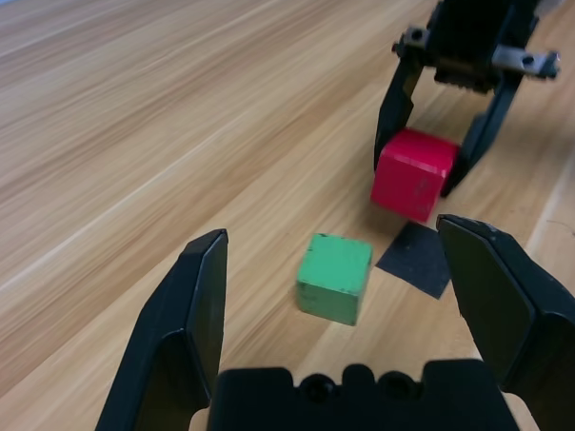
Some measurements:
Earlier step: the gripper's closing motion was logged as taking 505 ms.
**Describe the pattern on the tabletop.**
It has a light wood grain with streaks running diagonally across the view.

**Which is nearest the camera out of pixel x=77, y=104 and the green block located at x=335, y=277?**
The green block located at x=335, y=277

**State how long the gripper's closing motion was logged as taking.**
The closing motion was logged as taking 505 ms.

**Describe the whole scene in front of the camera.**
A green block sits on a wooden surface next to a flat black square, between the black fingers of the gripper nearest the camera. Beyond it, a second dark gripper holds a red block close to the black square.

